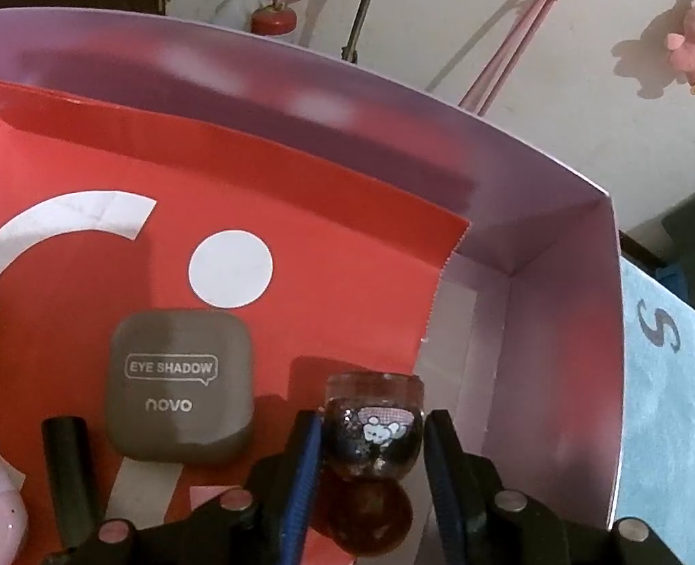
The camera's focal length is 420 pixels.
- Is the dark glittery jar at (373, 431) nearer the camera than pixel (634, 91), or is it the reverse? Answer in JSON.
- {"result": "dark glittery jar at (373, 431)"}
- Depth-wise, pixel (570, 176) or pixel (246, 10): which comes first? Answer in JSON.
- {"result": "pixel (570, 176)"}
- Pixel (212, 434): less than 200 millimeters from camera? Answer in JSON.
- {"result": true}
- Please compare pixel (422, 24) and pixel (530, 153) and say which is nearer to the camera. Answer in JSON.
- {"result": "pixel (530, 153)"}
- Kindly provide the distance between the dark glittery jar at (373, 431) and pixel (246, 10). Use mm. Answer in JSON.
- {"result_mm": 1311}
- Please tell me the depth of pixel (389, 201) as seen from the camera. Use mm. Answer in JSON.
- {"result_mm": 150}
